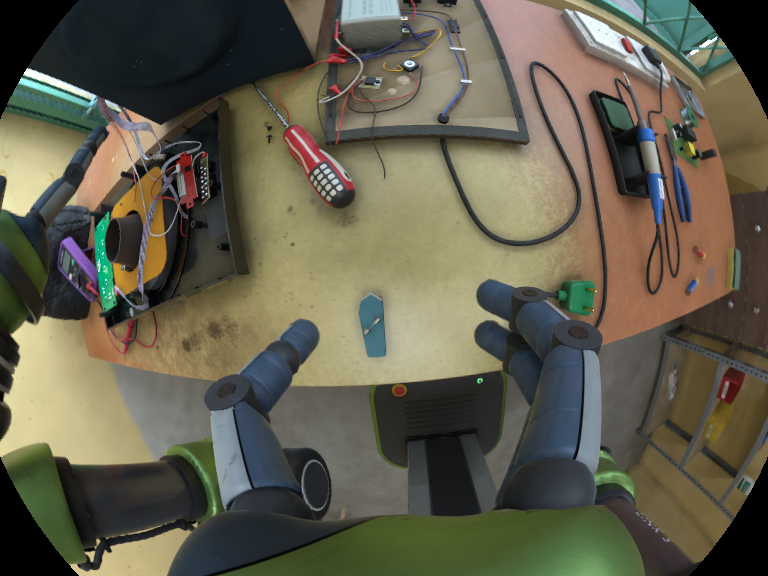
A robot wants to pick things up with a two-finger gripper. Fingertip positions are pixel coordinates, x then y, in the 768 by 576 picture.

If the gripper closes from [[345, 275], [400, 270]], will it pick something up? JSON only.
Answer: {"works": false, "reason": "misses"}

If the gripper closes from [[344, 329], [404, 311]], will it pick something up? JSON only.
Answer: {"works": true}

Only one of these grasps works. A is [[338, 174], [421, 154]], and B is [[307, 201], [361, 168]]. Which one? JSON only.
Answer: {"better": "B", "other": "finger_hits_object"}

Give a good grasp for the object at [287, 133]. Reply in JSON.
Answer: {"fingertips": [[299, 184], [341, 151]]}

